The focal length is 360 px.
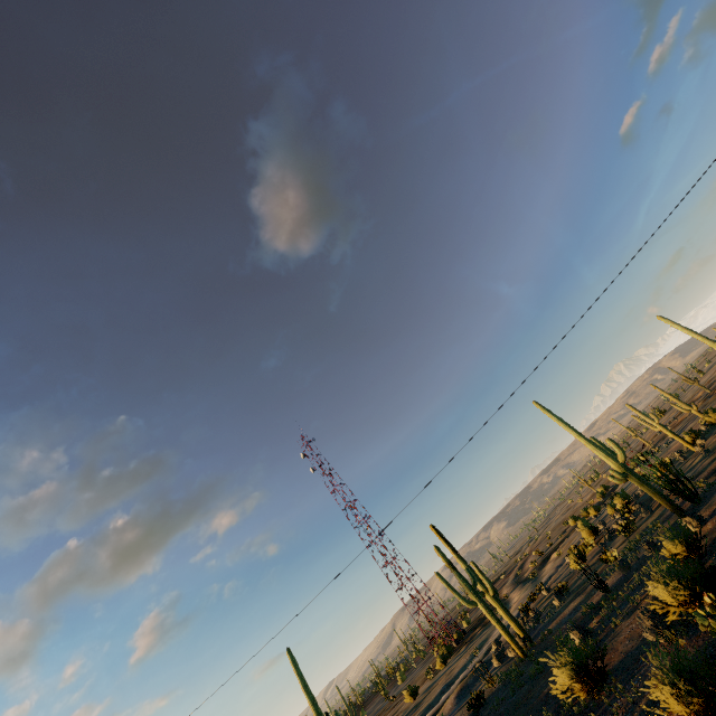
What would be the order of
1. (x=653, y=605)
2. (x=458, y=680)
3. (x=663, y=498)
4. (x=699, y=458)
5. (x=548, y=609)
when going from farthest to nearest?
(x=458, y=680)
(x=699, y=458)
(x=548, y=609)
(x=663, y=498)
(x=653, y=605)

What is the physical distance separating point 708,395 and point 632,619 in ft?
290

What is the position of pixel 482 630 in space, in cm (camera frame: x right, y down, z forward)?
(1987, 4340, 5703)

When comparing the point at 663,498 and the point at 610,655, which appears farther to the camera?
the point at 663,498

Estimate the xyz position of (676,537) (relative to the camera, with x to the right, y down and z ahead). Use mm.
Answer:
(14031, 7915, 15781)

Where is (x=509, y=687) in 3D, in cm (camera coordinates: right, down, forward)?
(891, 1937, 2105)

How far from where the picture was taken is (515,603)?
5350 cm

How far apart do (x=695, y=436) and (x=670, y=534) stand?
36370 mm

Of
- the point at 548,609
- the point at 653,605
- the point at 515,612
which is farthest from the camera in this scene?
the point at 515,612

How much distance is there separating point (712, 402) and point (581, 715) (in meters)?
77.5

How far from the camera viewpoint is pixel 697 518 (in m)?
18.2

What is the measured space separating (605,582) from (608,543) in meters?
12.9

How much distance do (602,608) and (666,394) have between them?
37.8 meters

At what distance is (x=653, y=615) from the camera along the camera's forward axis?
1248 cm

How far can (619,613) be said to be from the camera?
57.5 feet

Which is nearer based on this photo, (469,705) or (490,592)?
(469,705)

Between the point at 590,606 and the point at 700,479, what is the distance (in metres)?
12.2

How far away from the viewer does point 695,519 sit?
18.2m

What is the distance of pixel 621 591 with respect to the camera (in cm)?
1991

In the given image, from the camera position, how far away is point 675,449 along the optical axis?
53.5 metres

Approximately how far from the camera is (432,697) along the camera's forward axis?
1585 inches

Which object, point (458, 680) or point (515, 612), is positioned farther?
point (515, 612)

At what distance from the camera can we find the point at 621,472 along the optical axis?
914 inches
